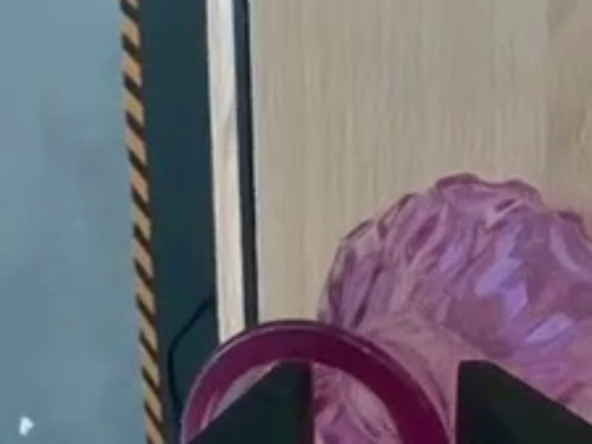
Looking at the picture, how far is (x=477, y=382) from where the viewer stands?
9.8 cm

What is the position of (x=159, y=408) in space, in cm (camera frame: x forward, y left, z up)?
(149.3, 23.9, -32.9)

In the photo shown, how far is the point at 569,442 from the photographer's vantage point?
7.9 centimetres

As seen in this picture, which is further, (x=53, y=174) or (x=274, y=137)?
(x=53, y=174)

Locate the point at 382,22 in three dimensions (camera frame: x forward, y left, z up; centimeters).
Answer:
(20.8, -2.1, 4.8)

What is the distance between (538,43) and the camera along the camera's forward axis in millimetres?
192

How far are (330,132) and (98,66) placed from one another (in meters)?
1.308

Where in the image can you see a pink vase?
(485,298)

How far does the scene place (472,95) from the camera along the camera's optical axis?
0.657 ft

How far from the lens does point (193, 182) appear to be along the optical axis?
140.0 cm

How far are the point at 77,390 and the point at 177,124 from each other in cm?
54.8

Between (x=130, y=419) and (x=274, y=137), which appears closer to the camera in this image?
(x=274, y=137)

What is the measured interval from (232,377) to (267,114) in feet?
0.391

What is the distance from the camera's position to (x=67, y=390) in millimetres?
1596

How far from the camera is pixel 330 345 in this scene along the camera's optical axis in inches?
4.57

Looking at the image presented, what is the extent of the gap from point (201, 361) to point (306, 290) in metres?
1.240

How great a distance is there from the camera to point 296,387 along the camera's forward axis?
0.311 ft
